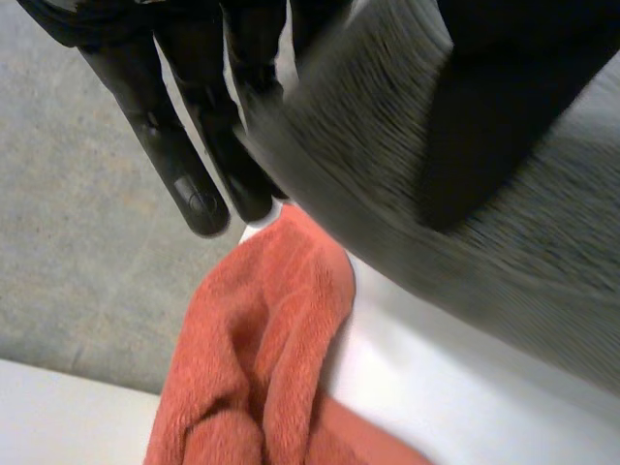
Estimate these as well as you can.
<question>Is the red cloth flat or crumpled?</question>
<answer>It is crumpled, with loose folds.</answer>
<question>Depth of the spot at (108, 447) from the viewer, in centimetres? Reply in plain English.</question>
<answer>It's roughly 42.8 cm from the lens.</answer>
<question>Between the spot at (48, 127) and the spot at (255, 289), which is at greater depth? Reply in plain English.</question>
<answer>The spot at (48, 127) is the more distant one.</answer>
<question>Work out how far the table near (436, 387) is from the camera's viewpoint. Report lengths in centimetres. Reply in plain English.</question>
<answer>That's 16.4 cm.</answer>
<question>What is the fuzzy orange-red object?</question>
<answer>It looks like a soft cloth or towel.</answer>
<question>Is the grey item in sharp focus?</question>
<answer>No, it is blurry.</answer>
